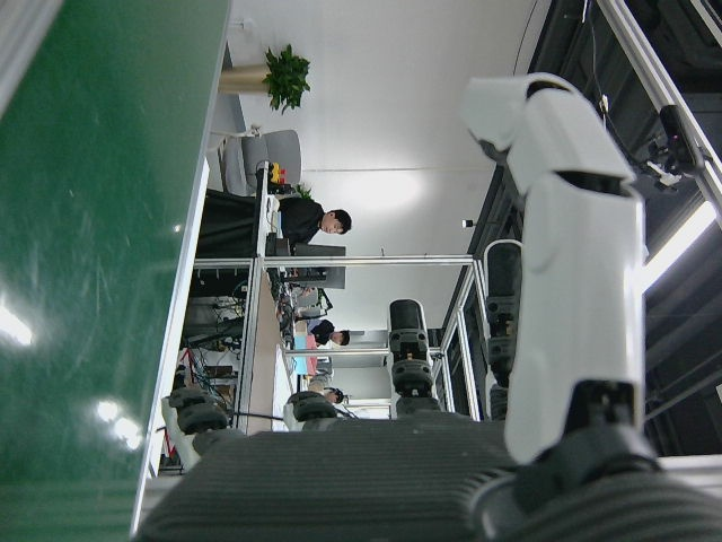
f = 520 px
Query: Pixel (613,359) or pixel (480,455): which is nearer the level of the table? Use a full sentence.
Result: Of pixel (613,359) and pixel (480,455), pixel (480,455) is lower.
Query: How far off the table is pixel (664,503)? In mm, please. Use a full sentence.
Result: Pixel (664,503) is 198 millimeters above the table.
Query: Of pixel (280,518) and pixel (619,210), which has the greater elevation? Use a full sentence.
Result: The one that's higher is pixel (619,210).
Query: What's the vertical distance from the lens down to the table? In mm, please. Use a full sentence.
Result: The camera is 150 millimeters above the table.
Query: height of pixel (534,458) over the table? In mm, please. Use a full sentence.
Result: Measured up from the table, pixel (534,458) is at 189 millimeters.
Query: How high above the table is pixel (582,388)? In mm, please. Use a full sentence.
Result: Relative to the table, the height of pixel (582,388) is 198 millimeters.
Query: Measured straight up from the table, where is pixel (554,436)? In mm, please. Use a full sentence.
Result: Measured up from the table, pixel (554,436) is at 192 millimeters.
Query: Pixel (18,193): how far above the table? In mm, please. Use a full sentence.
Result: Pixel (18,193) is 0 millimeters above the table.
